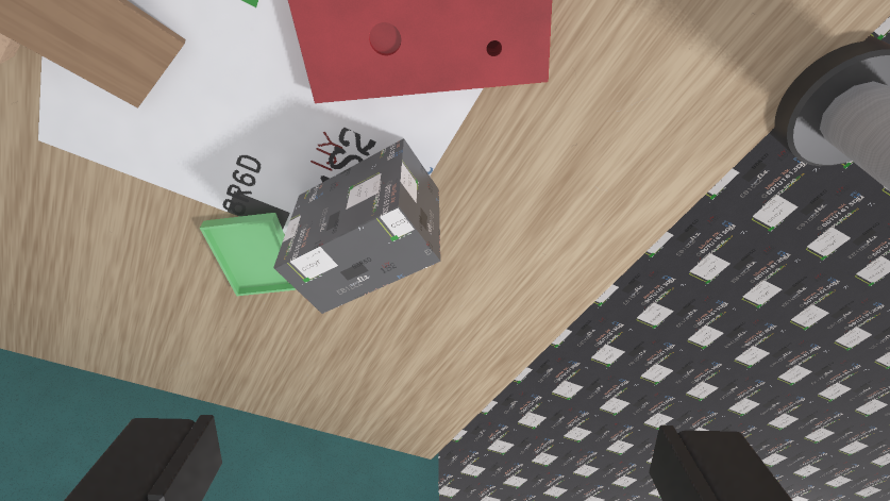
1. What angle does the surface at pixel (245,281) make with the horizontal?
roughly 1°
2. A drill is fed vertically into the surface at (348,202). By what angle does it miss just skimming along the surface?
roughly 0°
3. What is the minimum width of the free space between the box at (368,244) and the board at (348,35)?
roughly 0.04 metres
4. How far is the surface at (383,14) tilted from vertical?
roughly 90°
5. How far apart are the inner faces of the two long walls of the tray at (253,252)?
roughly 0.06 metres
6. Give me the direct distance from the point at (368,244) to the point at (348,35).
roughly 0.14 metres
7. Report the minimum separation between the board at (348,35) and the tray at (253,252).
roughly 0.12 metres
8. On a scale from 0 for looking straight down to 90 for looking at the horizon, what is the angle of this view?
roughly 40°
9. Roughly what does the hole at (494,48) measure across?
roughly 0.01 metres
